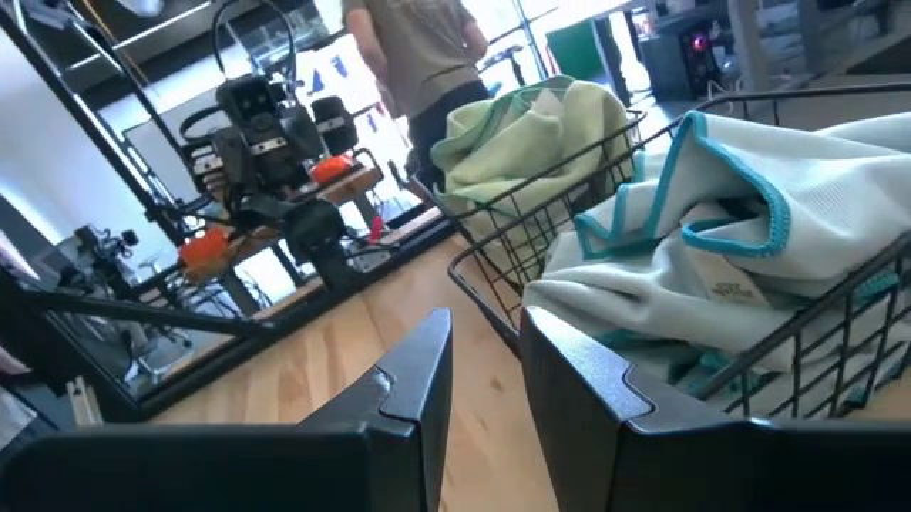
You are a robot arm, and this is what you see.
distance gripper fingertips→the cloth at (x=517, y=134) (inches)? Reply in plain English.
roughly 17.3in
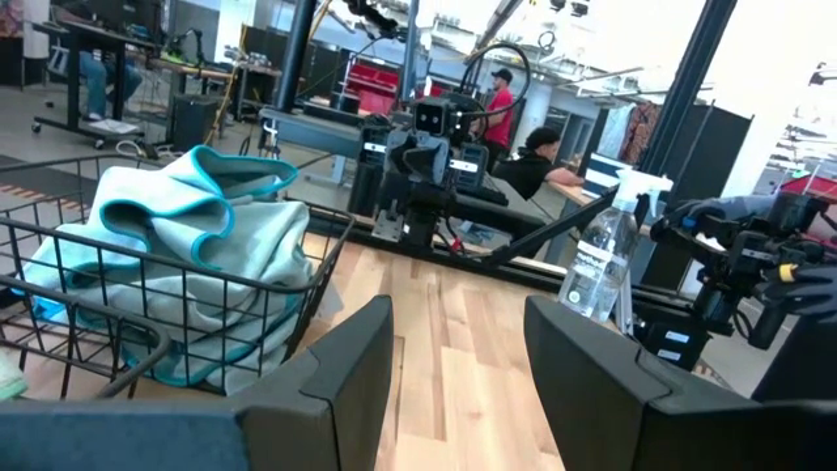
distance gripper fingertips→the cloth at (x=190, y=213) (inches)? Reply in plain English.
roughly 12.5in
